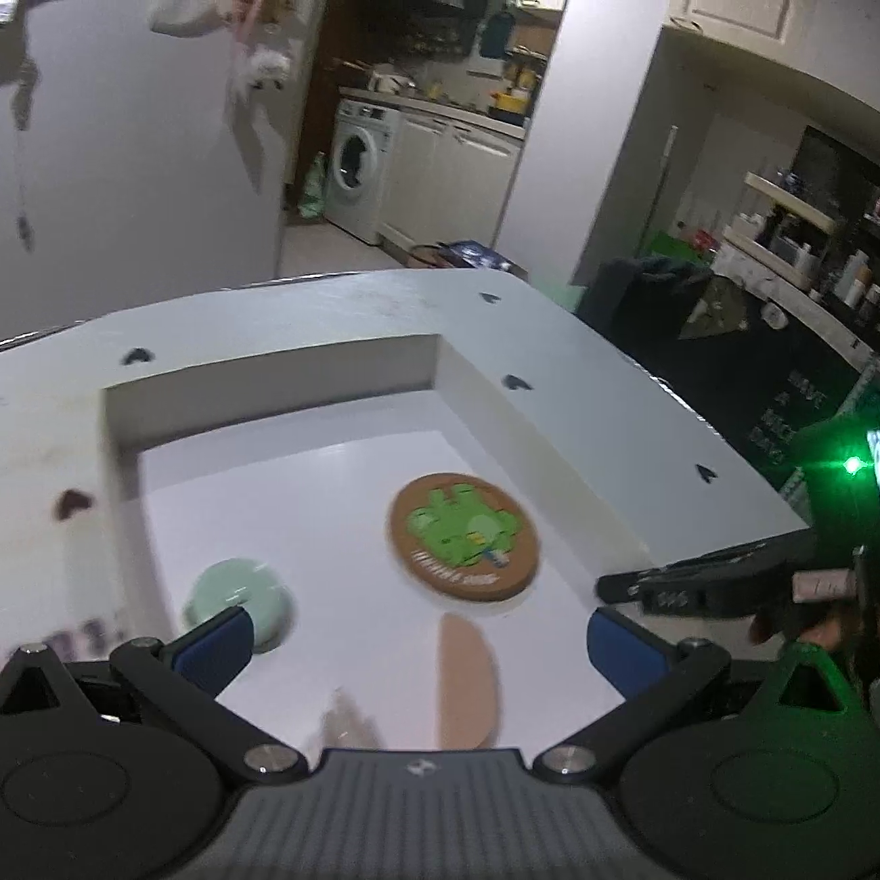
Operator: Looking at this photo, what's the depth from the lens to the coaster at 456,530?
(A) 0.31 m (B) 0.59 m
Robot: A
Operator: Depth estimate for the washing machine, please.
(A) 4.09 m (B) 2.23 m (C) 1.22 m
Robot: B
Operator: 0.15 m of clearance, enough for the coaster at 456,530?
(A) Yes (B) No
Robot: A
